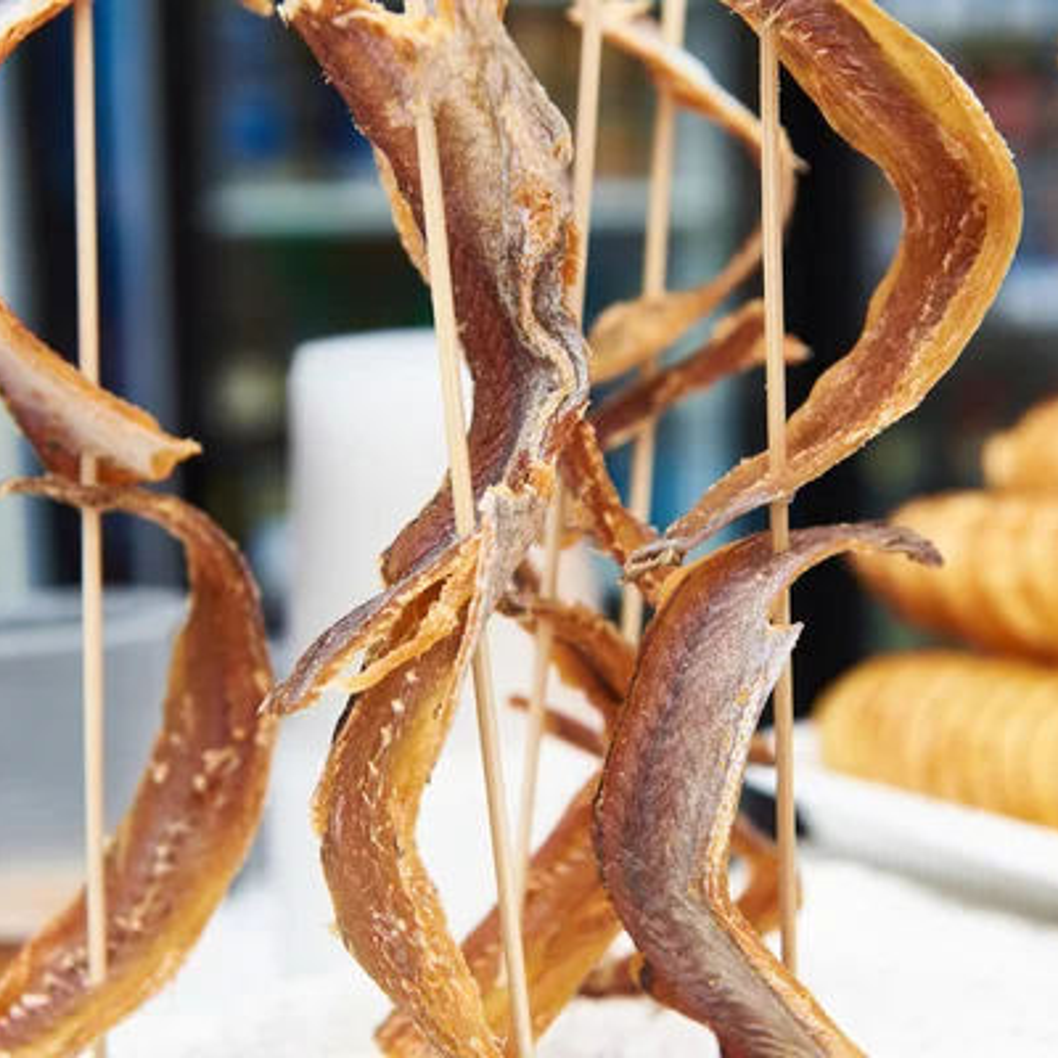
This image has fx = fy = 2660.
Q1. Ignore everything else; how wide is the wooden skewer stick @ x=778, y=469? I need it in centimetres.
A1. About 0.4 centimetres.

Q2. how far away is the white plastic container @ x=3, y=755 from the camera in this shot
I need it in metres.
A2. About 0.805 metres.

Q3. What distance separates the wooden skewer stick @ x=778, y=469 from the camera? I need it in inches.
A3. About 22.9 inches.

